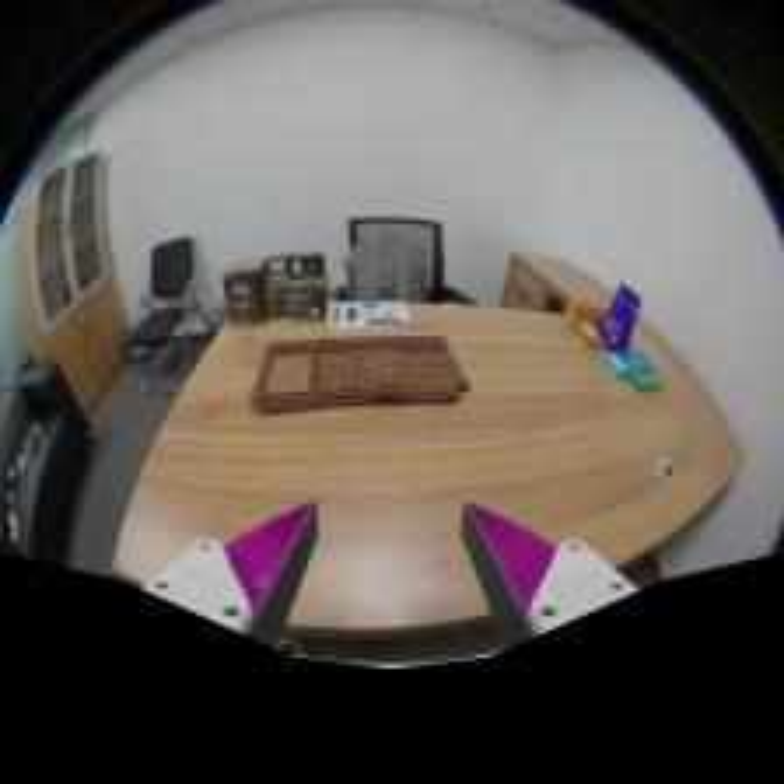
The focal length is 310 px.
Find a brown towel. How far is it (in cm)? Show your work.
Pixel: (362, 372)
Edges: (258, 378), (461, 365)
Span in pixels = √((461 - 258)² + (378 - 365)²) = 203 px
Real span ≈ 37.4 cm
Distance = focal length · real span / span in pixels = 310 · 37.4 / 203 = 57.1 cm
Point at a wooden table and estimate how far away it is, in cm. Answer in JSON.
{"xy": [421, 456], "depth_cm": 42.5}
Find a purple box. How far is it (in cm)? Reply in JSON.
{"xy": [624, 316], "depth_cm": 64.7}
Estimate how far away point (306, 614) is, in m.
0.247
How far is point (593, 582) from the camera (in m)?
0.066
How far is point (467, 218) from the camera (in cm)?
164.2
